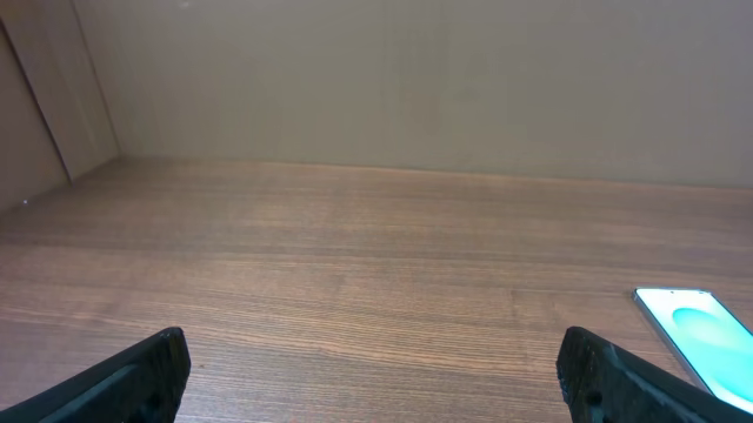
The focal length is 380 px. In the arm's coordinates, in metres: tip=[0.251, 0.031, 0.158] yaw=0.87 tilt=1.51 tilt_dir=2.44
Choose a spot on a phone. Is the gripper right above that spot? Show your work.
Phone: pixel (707, 336)
Going straight down, the gripper lands: below the image
Offset right in the image: about 0.276 m
Offset up in the image: about 0.155 m
Image right, in the arm's axes = (cos(yaw), sin(yaw)) = (cos(0.87), sin(0.87)) = (0.645, 0.764)
Image up, in the arm's axes = (-sin(yaw), cos(yaw)) = (-0.764, 0.645)
Move = offset right * image right + offset up * image up = 0.276 * (0.645, 0.764) + 0.155 * (-0.764, 0.645) = (0.060, 0.311) m
New position = tip + move = (0.251, 0.031) + (0.060, 0.311) = (0.311, 0.342) m
Length of the move = sqrt(0.060^2 + 0.311^2) = 0.317 m
Lined up (within 0.02 m)? 0.317 >= 0.02, so no
